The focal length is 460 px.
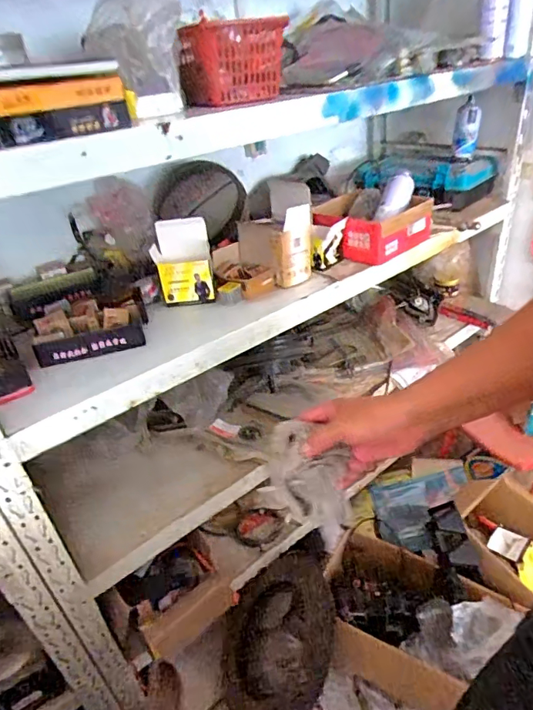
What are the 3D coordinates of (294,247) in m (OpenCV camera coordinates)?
(0.061, -0.232, 1.003)

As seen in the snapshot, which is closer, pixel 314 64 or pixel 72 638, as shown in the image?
pixel 72 638

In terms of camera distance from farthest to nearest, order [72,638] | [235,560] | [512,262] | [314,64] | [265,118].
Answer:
1. [512,262]
2. [235,560]
3. [314,64]
4. [72,638]
5. [265,118]

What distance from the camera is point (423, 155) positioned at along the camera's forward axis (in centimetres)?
143.3

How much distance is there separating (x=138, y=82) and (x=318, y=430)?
26.31 inches

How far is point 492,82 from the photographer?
43.31 inches

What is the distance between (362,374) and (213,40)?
0.891m

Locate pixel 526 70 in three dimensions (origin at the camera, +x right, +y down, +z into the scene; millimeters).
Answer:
(663, -726, 1185)

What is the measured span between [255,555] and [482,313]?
1.038 metres

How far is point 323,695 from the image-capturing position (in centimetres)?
103.3

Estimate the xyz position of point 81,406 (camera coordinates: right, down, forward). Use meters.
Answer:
(-0.293, 0.081, 0.736)

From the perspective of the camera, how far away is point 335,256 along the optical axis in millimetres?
1098

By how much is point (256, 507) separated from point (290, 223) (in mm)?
787

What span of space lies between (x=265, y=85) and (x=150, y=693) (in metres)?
1.289

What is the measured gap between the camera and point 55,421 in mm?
722

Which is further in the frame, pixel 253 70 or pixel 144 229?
pixel 144 229

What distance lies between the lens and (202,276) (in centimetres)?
97.3

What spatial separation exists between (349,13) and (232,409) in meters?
1.115

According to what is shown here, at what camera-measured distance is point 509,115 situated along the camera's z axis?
1.312 metres

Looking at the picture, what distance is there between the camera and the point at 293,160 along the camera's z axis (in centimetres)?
157.3

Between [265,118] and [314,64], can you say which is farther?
[314,64]

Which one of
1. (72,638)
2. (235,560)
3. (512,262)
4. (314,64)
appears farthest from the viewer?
(512,262)

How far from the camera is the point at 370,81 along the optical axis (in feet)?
3.005
